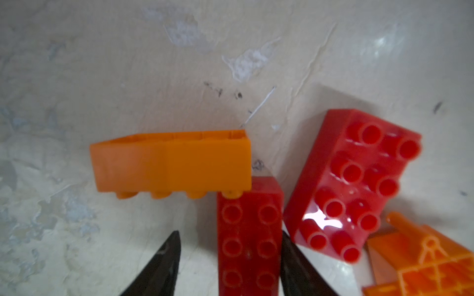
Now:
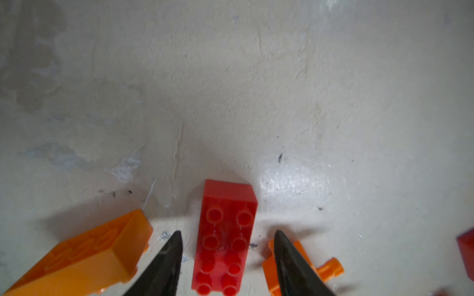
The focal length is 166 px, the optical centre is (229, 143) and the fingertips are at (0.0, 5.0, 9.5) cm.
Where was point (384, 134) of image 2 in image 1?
out of view
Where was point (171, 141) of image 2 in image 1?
[313, 44]
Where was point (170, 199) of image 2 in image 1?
[282, 120]
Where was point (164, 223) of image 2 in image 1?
[263, 149]
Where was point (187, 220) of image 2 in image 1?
[291, 153]
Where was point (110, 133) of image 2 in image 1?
[247, 13]
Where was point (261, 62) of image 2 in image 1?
out of view
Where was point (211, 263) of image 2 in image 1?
[341, 205]
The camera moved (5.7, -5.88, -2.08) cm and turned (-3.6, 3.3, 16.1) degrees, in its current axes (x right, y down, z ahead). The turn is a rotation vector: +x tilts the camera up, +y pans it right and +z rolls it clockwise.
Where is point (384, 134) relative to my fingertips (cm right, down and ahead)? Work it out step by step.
Match in image 1: out of view, so can't triangulate
Depth by eye ≈ 10.7 cm
Right of the camera = (x - centre x) × depth / focal length = (384 - 229) × 10.7 / 166 = 10.0 cm
Down from the camera = (y - centre y) × depth / focal length = (134 - 143) × 10.7 / 166 = -0.6 cm
Offset = (right, down, depth) - fingertips = (10.0, -0.6, 10.7) - (0.0, 5.0, 9.5) = (10.0, -5.6, 1.2) cm
Would the fingertips close on that exact spot? no
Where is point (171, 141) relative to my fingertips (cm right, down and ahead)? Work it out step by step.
Match in image 1: (313, 44)
Lens distortion: small
Corrected for the turn = (313, 44) rotated by (3.6, -3.3, -16.1) degrees = (272, 13)
Disparity in y = 13 - 141 = -128 px
Pixels from centre = 13 - 143 = -130 px
Depth = (focal length × move down - pixels from centre × move ahead) / disparity = (166 × (-5.88) - (-130) × (-2.08)) / (-128) = (-976.08 - 270.4) / (-128) = -1246.48 / (-128) = 9.7 cm
Right of the camera = (x - centre x) × depth / focal length = (171 - 229) × 9.7 / 166 = -3.4 cm
Down from the camera = (y - centre y) × depth / focal length = (141 - 143) × 9.7 / 166 = -0.1 cm
Offset = (right, down, depth) - fingertips = (-3.4, -0.1, 9.7) - (0.0, 5.0, 9.5) = (-3.4, -5.1, 0.2) cm
Would the fingertips close on that exact spot? no
